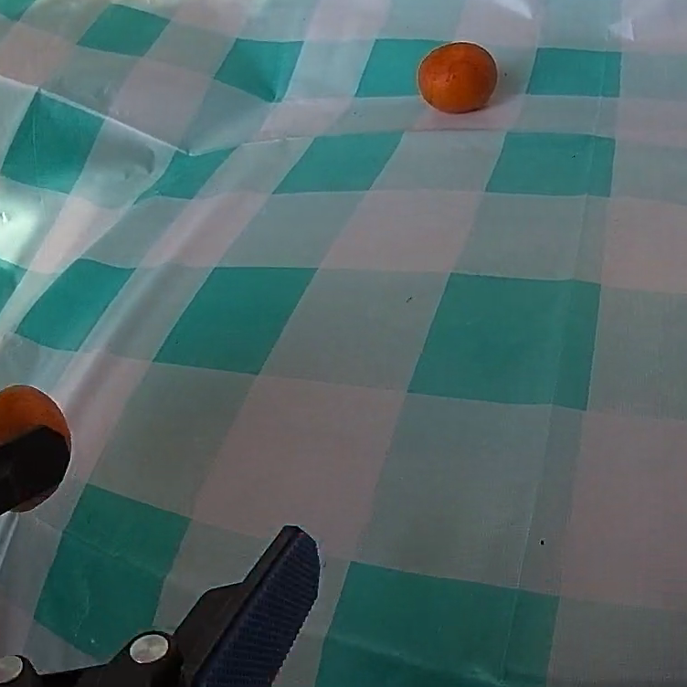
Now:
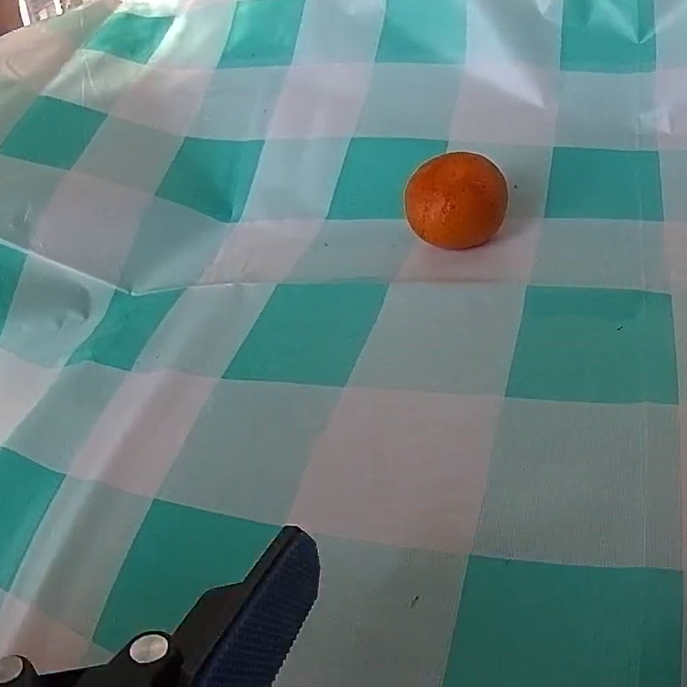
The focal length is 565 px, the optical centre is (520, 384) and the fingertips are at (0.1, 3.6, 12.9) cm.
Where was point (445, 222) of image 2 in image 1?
[448, 88]
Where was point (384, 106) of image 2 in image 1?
[403, 16]
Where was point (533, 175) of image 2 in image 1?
[520, 65]
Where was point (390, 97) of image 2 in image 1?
[408, 9]
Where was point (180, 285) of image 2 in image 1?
[233, 145]
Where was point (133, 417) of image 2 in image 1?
[196, 227]
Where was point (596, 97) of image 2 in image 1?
[575, 11]
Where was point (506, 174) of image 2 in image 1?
[496, 58]
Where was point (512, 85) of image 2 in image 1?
[508, 1]
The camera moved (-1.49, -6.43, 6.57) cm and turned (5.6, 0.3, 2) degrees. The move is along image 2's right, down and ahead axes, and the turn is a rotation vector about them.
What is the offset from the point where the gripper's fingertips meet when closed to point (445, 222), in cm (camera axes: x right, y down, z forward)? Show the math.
Same point in image 1: (448, 88)
Lens distortion: too large to triangulate
Depth ≈ 22.3 cm
Right of the camera ≈ -3.1 cm
Down from the camera ≈ -6.6 cm
From the fingertips = (right, down, depth) − fingertips = (-3.1, -6.6, 22.3) − (0.1, 3.6, 12.9) = (-3.2, -10.2, 9.4) cm
Between the fingers? no
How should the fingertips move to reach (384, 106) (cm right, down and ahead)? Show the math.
Same point in image 1: (403, 16)
Lens distortion: too large to triangulate
Depth ≈ 28.8 cm
Right of the camera ≈ -7.8 cm
Down from the camera ≈ -15.9 cm
From the fingertips = (right, down, depth) − fingertips = (-7.8, -15.9, 28.8) − (0.1, 3.6, 12.9) = (-7.9, -19.5, 15.9) cm
Between the fingers? no
